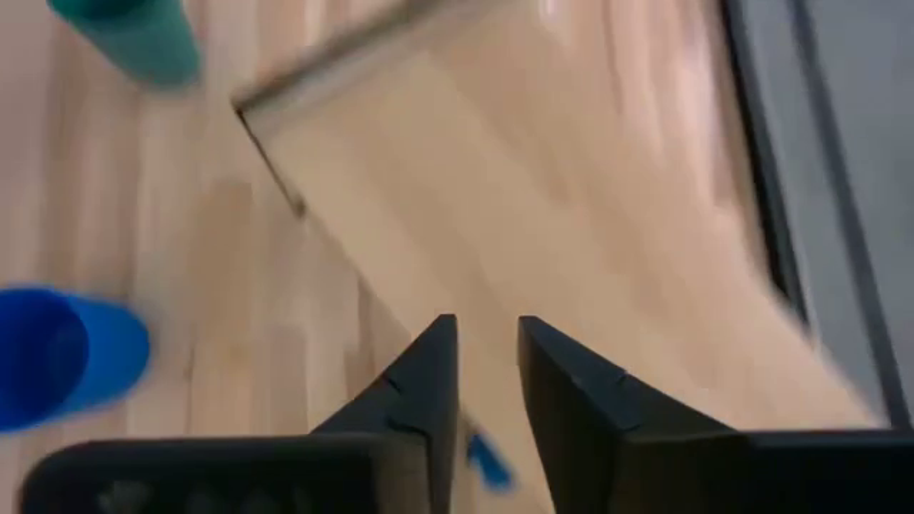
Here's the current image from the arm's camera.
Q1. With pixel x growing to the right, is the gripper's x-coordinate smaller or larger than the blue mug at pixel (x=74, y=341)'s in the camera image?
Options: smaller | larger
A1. larger

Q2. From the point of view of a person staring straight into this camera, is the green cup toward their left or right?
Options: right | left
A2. right

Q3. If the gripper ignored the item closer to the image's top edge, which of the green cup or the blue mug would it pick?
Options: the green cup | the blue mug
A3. the blue mug

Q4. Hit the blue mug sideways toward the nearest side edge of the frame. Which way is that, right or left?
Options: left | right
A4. left

